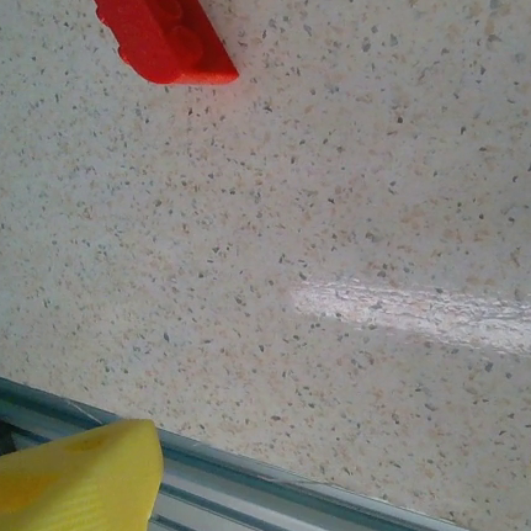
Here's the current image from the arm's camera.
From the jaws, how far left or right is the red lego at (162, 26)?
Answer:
Left 62 mm
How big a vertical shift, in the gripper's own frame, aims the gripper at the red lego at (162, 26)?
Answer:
Up 73 mm
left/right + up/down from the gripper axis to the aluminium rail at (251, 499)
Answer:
Left 50 mm and down 165 mm
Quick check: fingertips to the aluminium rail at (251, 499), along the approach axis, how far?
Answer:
114 mm
